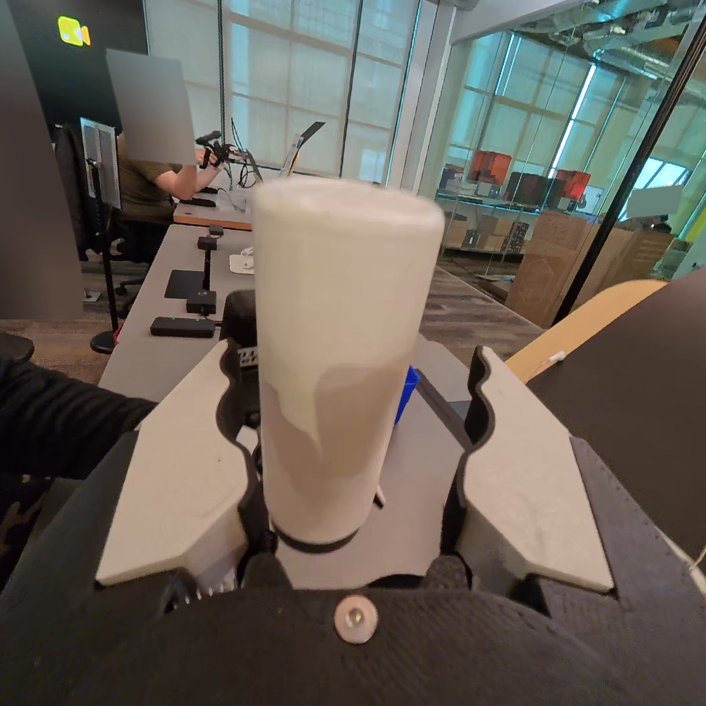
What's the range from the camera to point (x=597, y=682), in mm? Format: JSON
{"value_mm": 41}
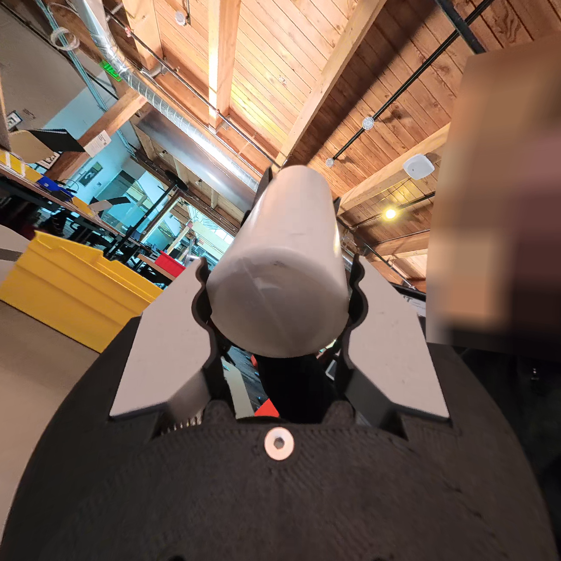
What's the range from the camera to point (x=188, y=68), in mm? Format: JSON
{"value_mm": 3674}
